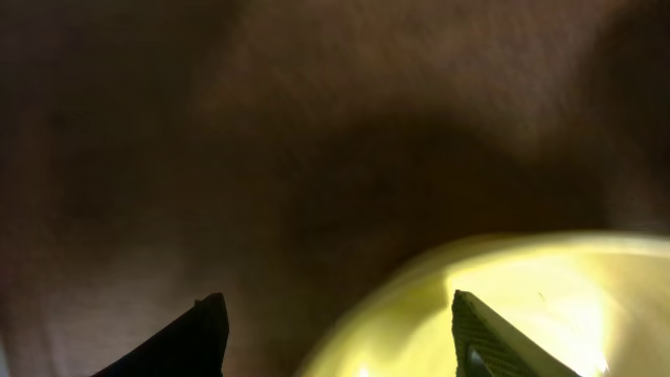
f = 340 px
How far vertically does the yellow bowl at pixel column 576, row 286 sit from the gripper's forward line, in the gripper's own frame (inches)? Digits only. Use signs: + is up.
+0.1
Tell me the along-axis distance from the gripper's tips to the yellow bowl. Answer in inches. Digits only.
0.3
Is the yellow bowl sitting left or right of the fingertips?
right
